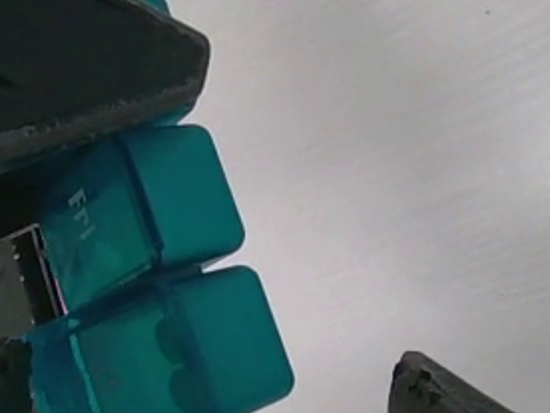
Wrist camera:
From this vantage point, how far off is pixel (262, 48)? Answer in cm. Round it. 27 cm
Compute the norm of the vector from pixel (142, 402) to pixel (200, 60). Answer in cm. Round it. 6 cm
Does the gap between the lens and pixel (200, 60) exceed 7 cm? Yes
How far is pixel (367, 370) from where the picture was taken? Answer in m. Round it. 0.25 m
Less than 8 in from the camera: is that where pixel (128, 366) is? Yes
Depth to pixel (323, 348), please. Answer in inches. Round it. 10 in
